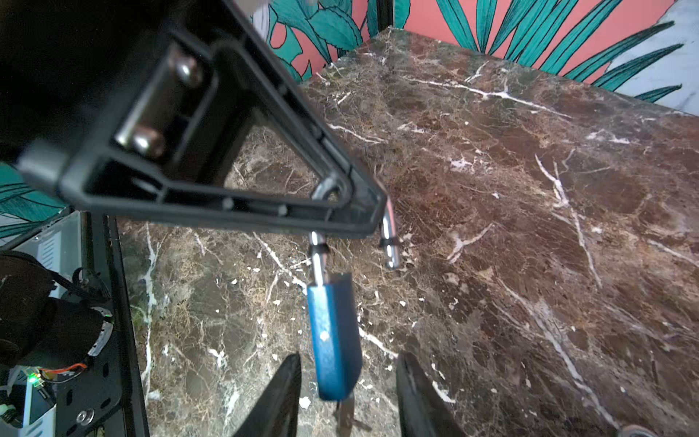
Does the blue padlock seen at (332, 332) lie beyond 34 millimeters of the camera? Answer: Yes
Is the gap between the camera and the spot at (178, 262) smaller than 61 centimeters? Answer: Yes
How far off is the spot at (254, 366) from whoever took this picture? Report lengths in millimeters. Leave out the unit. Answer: 257
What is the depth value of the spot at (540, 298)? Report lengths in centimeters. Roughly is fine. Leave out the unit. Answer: 24
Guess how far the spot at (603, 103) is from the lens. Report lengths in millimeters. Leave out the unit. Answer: 348
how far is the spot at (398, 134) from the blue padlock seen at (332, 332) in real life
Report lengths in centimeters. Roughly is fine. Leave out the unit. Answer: 37
